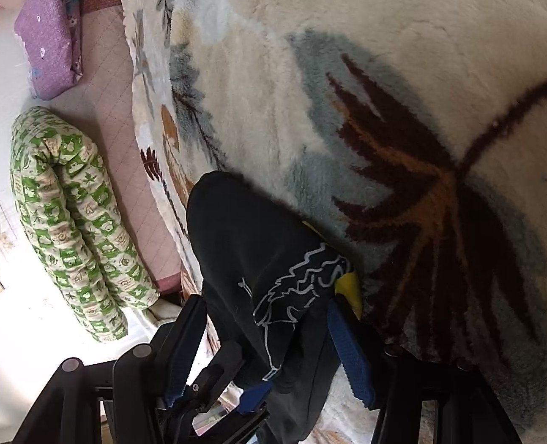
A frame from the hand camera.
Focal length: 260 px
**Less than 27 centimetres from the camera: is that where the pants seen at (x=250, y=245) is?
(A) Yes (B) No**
(A) Yes

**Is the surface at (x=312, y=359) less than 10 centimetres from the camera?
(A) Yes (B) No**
(B) No

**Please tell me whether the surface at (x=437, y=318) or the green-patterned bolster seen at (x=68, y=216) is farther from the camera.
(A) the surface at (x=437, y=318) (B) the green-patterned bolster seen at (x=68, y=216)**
(B) the green-patterned bolster seen at (x=68, y=216)

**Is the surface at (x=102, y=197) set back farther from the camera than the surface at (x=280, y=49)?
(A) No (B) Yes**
(B) Yes

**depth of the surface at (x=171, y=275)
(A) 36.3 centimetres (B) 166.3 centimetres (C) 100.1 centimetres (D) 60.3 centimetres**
(D) 60.3 centimetres

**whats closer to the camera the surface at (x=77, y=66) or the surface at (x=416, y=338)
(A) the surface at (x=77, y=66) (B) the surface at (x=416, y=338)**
(B) the surface at (x=416, y=338)

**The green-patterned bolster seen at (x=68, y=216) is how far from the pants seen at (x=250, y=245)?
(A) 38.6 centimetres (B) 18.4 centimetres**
(A) 38.6 centimetres

